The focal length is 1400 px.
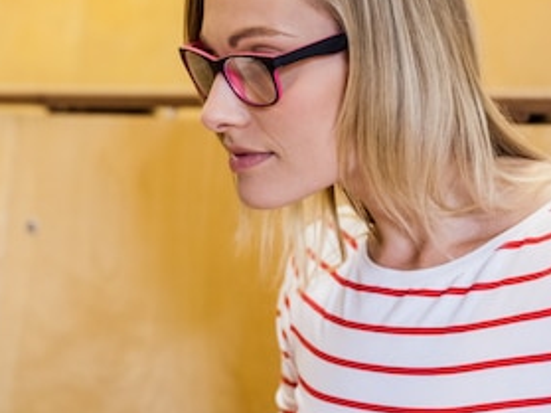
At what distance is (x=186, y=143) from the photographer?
5.60ft

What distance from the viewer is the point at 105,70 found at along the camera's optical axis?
7.66 ft

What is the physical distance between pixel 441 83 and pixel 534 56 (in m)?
0.91

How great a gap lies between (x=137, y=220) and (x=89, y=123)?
15cm

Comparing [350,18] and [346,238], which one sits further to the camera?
[346,238]

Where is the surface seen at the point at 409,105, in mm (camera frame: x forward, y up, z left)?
(1104, 78, -104)

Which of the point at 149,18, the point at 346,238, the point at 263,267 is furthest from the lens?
the point at 149,18

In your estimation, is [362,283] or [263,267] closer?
[362,283]

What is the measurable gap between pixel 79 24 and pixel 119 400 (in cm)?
86

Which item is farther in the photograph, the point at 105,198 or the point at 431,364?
the point at 105,198

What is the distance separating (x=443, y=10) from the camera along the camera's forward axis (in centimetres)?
114

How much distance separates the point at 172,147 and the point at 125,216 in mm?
108

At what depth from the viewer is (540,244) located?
108cm

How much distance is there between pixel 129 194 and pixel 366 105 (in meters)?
0.69

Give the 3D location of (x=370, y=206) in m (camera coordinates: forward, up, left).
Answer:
(1.20, 0.00, -0.08)

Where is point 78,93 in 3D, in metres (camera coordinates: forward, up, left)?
(1.79, 0.14, 0.25)

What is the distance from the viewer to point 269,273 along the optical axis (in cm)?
165

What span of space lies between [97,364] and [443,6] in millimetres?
786

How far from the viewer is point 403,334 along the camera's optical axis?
1.14 meters

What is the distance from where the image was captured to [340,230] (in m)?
1.31

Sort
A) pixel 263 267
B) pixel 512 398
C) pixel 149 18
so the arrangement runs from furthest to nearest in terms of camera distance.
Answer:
pixel 149 18
pixel 263 267
pixel 512 398

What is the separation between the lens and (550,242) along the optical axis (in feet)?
3.53

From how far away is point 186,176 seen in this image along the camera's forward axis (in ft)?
5.59
